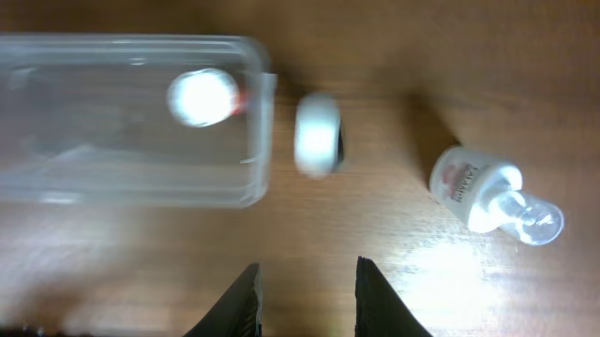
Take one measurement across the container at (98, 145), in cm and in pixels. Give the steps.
Actual span ~ 19.0 cm
Edges: (134, 202), (137, 35)
Span in pixels = sqrt((137 - 134)**2 + (202 - 35)**2) = 167 px
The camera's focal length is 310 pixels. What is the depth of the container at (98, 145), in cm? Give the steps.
Depth = focal length * actual span / span in pixels = 310 * 19.0 / 167 = 35.3 cm
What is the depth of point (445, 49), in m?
0.304
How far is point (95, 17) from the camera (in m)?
0.321
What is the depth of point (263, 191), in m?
0.352
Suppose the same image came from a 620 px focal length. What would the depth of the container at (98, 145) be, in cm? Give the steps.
Depth = focal length * actual span / span in pixels = 620 * 19.0 / 167 = 70.5 cm
